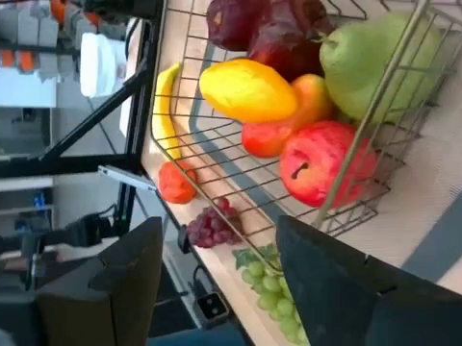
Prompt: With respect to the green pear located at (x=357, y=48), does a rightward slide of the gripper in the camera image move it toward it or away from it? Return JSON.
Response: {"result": "toward it"}

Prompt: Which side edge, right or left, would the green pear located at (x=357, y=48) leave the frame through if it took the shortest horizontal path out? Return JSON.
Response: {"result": "right"}

